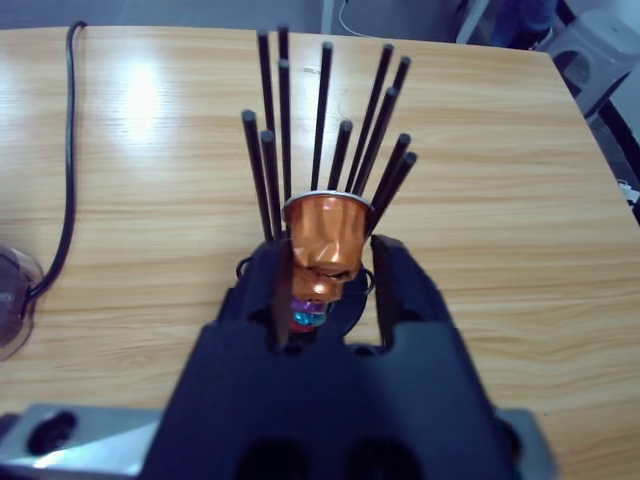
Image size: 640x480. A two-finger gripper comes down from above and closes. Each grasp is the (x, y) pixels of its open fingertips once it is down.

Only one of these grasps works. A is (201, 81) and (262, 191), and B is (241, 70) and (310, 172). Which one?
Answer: B

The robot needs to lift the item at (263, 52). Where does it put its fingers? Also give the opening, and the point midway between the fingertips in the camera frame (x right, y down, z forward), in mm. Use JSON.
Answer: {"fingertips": [[259, 89], [285, 148]], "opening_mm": 38, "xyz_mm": [-26, -64, 139]}

